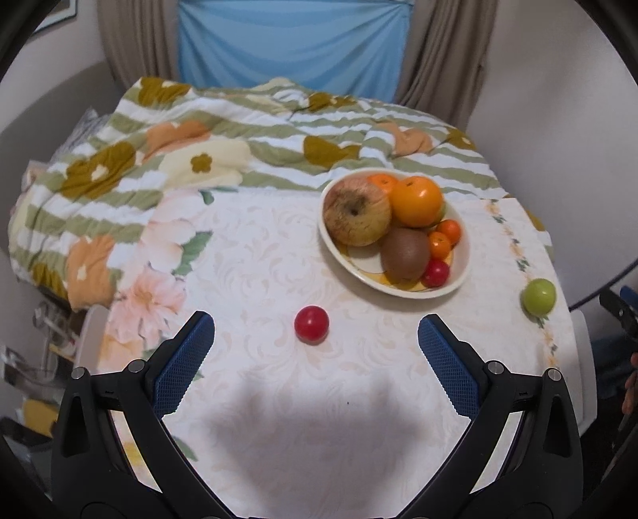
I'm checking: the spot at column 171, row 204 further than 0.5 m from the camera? no
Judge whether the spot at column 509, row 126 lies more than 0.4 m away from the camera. yes
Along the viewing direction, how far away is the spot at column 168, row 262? 0.247 m
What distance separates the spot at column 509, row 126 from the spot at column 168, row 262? 1.308 m
